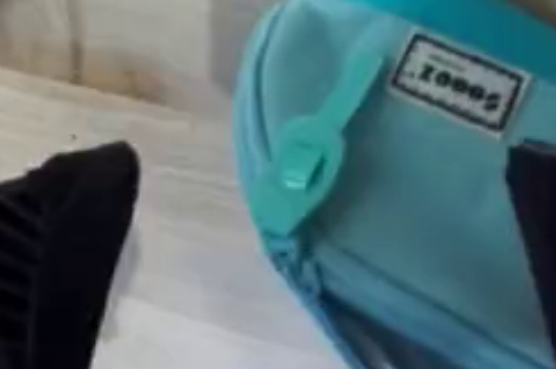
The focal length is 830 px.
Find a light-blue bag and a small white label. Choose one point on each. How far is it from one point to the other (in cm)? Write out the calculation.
Light-blue bag: pixel (404, 74), depth ≈ 21.1 cm
Small white label: pixel (454, 80), depth ≈ 21.1 cm
Offset in the image plane ≈ 1.3 cm
Depth offset = 21.1 - 21.1 = 0.0 cm
Distance = √(offset in the image plane² + depth offset²) = √(1.3² + 0.0²) = 1.3 cm
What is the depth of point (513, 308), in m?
0.21
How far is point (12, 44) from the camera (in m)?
0.32
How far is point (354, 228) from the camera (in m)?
0.21
